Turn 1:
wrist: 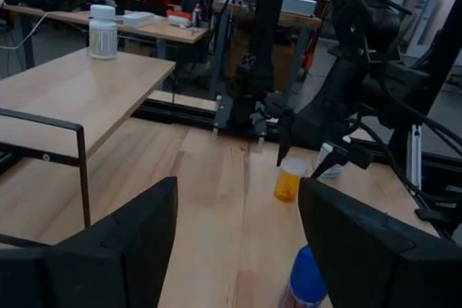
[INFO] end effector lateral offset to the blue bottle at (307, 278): right: 7.8 cm
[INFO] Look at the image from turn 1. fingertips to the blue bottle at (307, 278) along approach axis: 13.5 cm
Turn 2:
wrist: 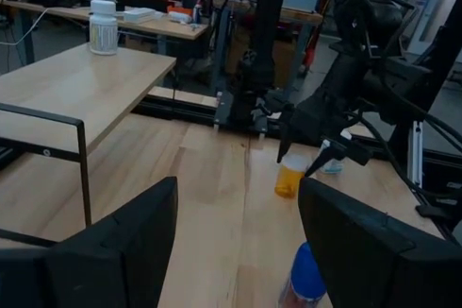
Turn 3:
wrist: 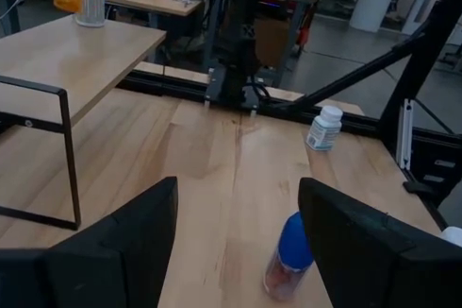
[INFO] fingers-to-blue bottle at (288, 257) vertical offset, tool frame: down: 15.5 cm
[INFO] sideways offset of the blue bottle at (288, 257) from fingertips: right: 6.0 cm
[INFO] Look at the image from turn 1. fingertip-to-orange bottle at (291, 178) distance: 40.8 cm
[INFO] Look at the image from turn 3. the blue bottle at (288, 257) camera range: 30.0 cm
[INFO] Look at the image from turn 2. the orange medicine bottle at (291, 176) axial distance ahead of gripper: 35.8 cm
